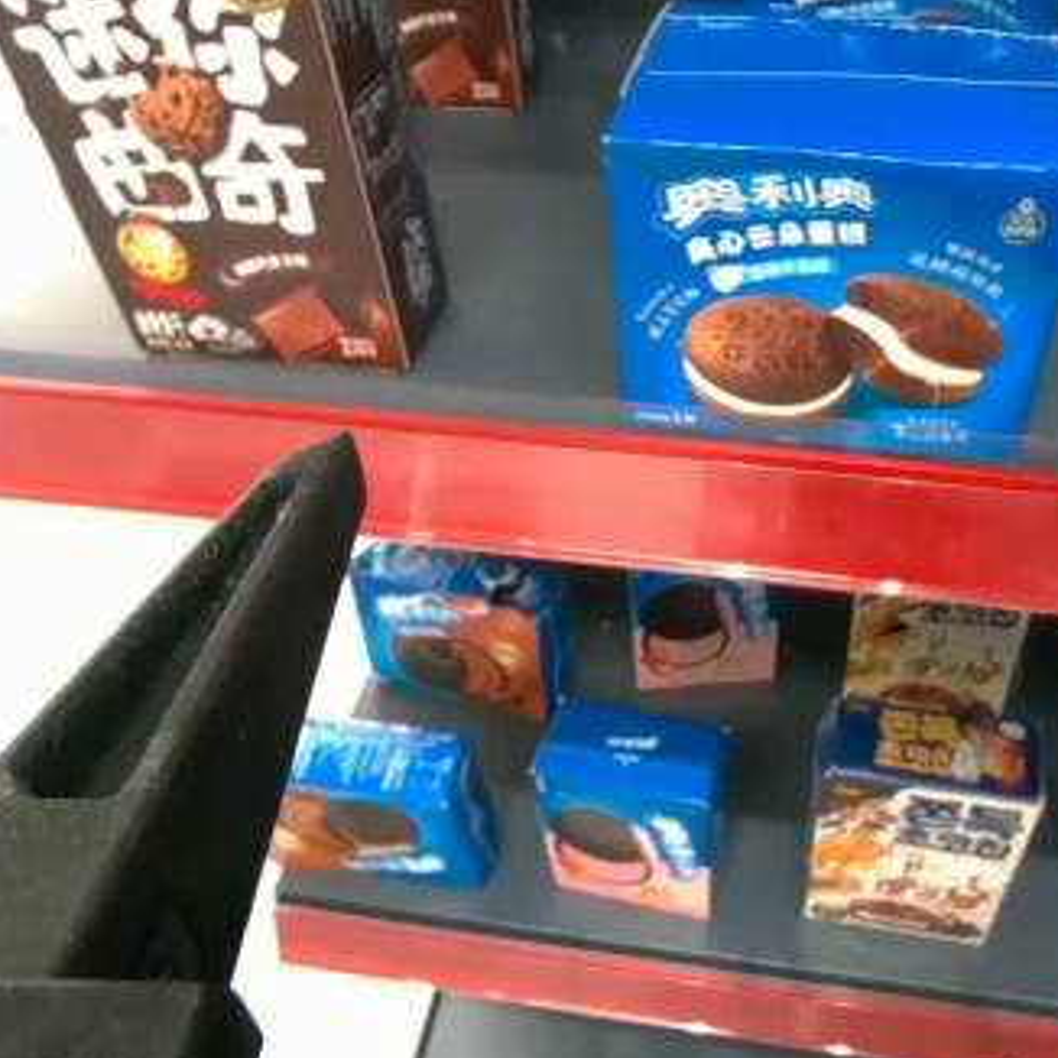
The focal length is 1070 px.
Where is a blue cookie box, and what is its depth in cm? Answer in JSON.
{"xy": [832, 147], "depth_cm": 24.5}
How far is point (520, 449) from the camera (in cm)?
31.6
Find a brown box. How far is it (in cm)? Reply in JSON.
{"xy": [196, 47], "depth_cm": 27.3}
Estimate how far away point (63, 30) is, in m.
0.28
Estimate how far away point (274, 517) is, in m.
0.11
